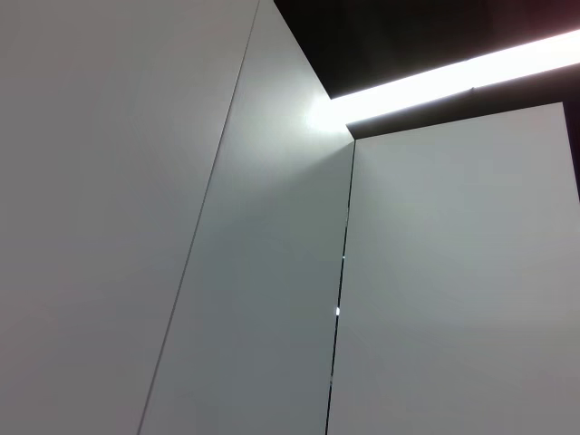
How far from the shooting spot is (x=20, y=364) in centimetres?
44.9

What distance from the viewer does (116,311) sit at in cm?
54.9

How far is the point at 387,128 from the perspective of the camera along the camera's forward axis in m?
3.471

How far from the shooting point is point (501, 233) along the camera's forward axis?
3.221 ft

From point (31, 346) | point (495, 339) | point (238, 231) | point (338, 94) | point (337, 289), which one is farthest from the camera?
point (338, 94)

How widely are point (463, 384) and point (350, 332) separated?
0.774 feet

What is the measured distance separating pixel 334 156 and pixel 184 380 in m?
0.677

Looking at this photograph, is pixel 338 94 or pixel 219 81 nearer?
pixel 219 81

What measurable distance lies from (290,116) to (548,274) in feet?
1.660

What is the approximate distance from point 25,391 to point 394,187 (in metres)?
0.883

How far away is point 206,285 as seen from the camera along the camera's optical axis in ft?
2.269

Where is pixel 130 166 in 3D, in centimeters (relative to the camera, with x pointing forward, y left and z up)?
(59.3, 16.5, 5.7)

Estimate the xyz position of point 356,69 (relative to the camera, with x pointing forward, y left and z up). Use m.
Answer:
(3.135, -0.410, 0.853)

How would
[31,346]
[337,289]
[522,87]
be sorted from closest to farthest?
1. [31,346]
2. [337,289]
3. [522,87]

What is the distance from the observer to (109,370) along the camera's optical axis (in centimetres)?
53.0

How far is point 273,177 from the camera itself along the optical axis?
0.900 meters

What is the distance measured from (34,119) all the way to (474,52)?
8.770 feet

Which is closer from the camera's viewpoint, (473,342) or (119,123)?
(119,123)

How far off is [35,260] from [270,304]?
1.369ft

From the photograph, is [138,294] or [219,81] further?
[219,81]

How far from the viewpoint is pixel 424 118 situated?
131.15 inches

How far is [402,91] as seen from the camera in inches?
130.85

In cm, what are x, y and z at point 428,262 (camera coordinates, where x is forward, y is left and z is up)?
(103.1, -26.8, -7.9)
